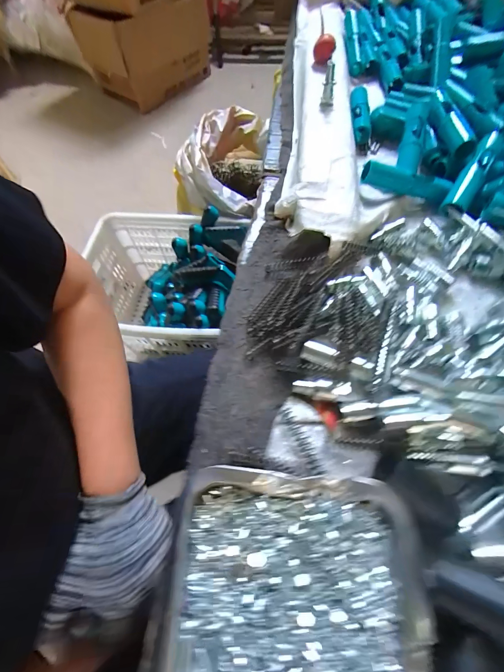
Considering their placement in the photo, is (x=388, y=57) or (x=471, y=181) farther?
(x=388, y=57)

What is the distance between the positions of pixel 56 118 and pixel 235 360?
94.60 inches

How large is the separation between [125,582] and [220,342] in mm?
230

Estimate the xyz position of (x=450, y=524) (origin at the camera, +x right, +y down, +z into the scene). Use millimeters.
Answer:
(151, 143, 227)

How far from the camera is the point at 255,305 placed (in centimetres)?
34.9

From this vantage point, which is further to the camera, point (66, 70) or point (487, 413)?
point (66, 70)

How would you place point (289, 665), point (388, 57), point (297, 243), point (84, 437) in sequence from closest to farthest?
point (289, 665)
point (84, 437)
point (297, 243)
point (388, 57)

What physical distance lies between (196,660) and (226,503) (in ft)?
0.307

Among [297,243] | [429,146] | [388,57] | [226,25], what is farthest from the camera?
[226,25]

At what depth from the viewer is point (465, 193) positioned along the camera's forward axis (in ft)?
1.265

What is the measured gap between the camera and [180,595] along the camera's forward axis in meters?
0.218

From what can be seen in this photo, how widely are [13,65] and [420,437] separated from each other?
2925 mm

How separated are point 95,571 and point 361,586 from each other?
0.216 meters

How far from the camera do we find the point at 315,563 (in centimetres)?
22.5

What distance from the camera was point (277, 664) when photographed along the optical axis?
7.79 inches

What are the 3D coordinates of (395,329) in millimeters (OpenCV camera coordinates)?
(151, -7, 313)

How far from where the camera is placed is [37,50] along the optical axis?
1.849 metres

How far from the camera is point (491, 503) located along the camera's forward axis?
9.47 inches

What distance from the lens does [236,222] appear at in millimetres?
819

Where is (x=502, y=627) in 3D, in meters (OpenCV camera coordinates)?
(0.156, 0.181, 0.185)

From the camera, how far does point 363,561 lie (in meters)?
0.222

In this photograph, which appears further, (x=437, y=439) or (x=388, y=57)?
(x=388, y=57)
